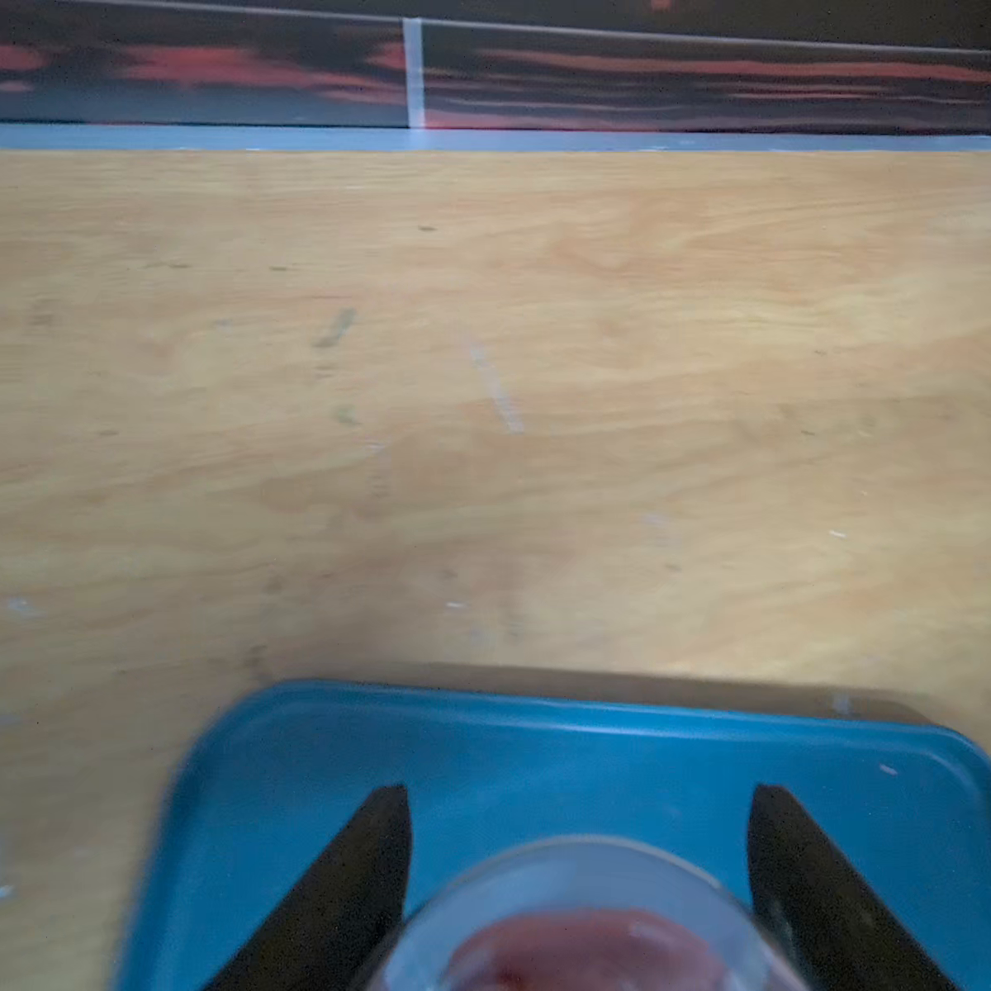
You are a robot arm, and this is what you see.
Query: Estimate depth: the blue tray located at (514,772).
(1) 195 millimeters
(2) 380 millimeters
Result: 1
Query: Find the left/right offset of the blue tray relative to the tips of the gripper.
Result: left: 19 millimeters
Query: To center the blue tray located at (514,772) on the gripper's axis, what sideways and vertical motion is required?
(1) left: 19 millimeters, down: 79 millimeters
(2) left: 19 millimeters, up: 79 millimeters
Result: 1
